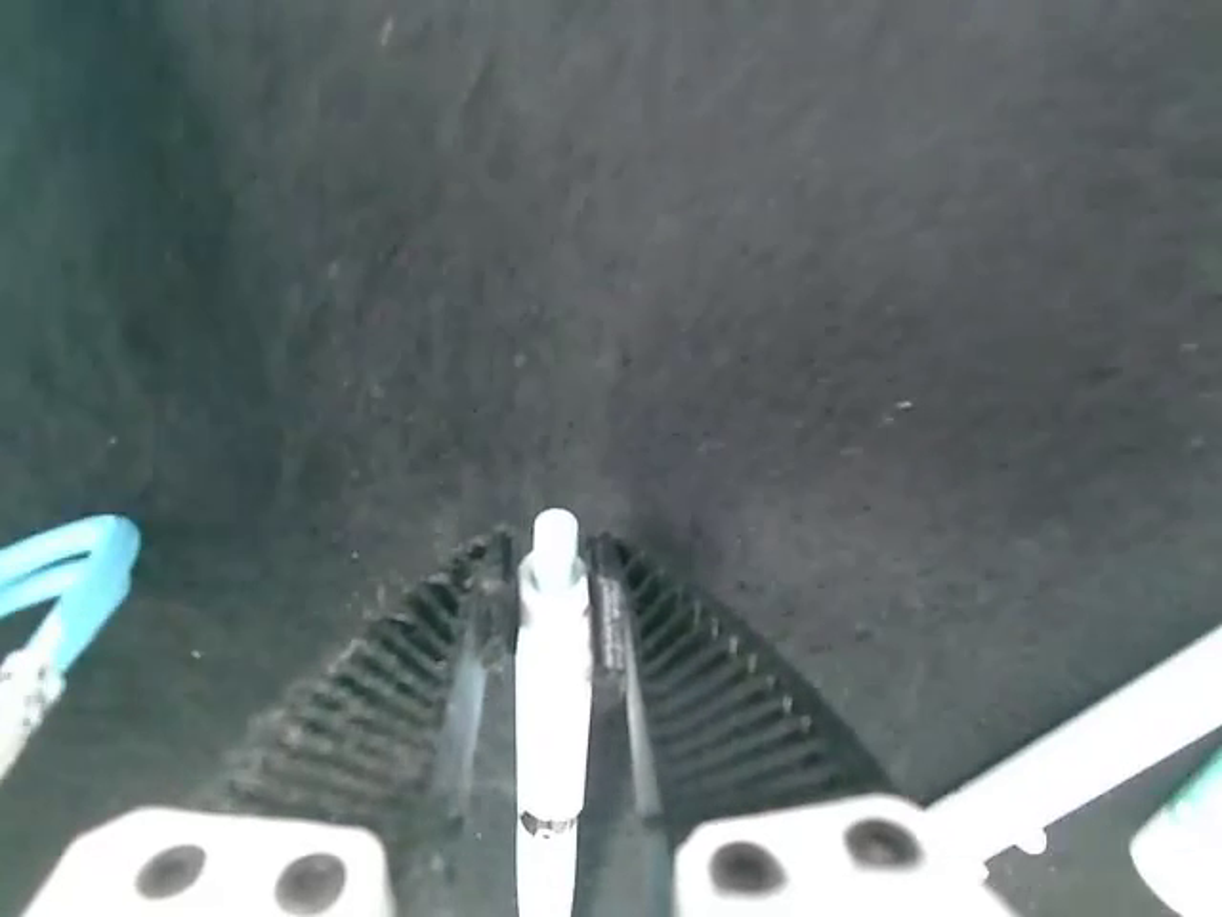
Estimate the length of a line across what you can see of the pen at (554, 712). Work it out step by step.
Physical size: about 1.1 cm
Edges: (516, 712), (590, 712)
Size in the image = 590 - 516 = 74 px
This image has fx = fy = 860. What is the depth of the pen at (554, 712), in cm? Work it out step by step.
Distance from the camera = focal length * physical size / size in the image = 860 * 1.1 / 74 = 12.8 cm
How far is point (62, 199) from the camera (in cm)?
13.1
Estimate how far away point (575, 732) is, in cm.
13.5
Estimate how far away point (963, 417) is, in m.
0.140
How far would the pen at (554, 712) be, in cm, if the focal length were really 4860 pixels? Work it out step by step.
Distance from the camera = focal length * physical size / size in the image = 4860 * 1.1 / 74 = 72.2 cm
